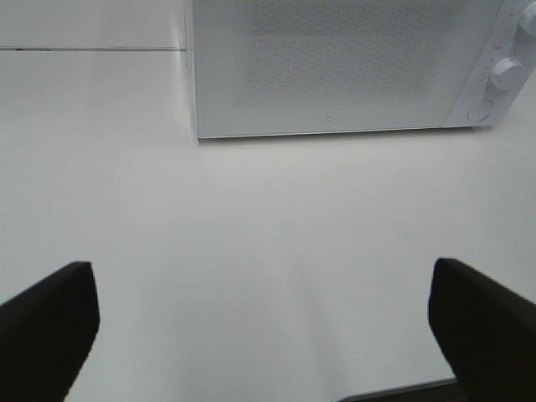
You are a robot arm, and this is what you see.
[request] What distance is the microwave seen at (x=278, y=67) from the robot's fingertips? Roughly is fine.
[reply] Around 362 mm
